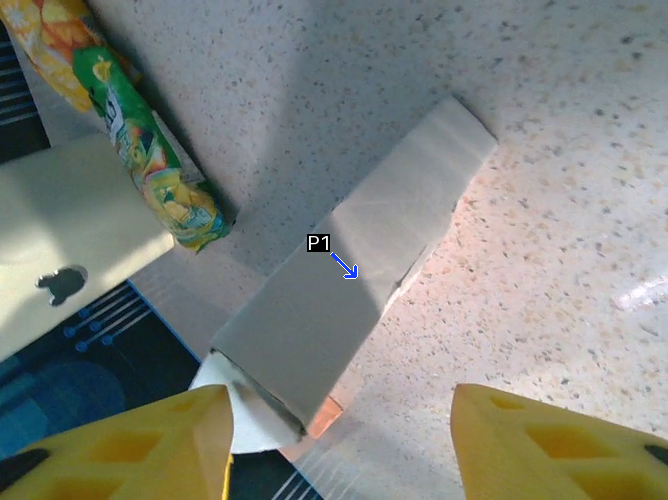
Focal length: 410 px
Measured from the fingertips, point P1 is 38 millimeters away.
